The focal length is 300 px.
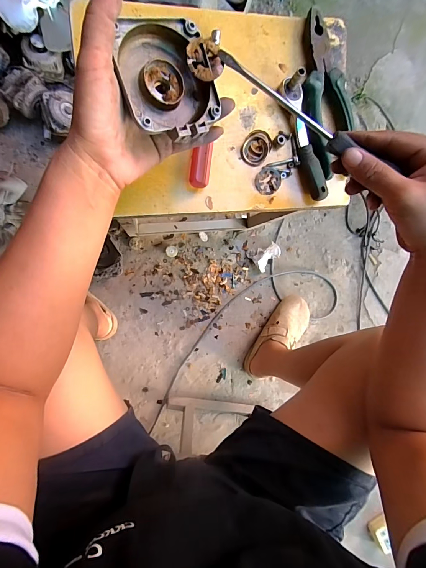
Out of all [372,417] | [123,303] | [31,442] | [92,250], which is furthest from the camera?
[123,303]

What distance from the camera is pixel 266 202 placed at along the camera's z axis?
0.387 meters

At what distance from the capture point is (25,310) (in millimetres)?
235

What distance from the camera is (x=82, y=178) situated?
0.783 feet

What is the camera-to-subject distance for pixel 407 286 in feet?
0.967

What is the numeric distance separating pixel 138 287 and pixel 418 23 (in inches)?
46.01

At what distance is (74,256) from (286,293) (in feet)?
2.253

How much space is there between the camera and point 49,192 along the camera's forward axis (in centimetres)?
23.6

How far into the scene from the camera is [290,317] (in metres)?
0.792

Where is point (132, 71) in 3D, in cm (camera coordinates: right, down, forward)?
(-6.7, -17.8, 25.1)

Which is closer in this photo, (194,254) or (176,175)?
(176,175)

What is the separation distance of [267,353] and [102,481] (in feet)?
1.460

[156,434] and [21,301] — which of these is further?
[156,434]

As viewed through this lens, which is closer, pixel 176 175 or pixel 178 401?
pixel 176 175

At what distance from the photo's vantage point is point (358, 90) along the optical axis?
87.4 cm

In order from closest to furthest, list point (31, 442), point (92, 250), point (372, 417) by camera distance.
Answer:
point (31, 442), point (92, 250), point (372, 417)

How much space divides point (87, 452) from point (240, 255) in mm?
596

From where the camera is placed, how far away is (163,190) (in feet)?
1.183

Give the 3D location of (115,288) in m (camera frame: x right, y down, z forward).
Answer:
(-0.248, 0.011, 0.767)

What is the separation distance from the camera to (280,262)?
847 millimetres

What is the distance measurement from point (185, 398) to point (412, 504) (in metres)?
0.597

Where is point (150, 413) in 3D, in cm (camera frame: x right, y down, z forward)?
(-16.2, 33.8, 78.5)

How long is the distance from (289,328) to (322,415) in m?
0.378
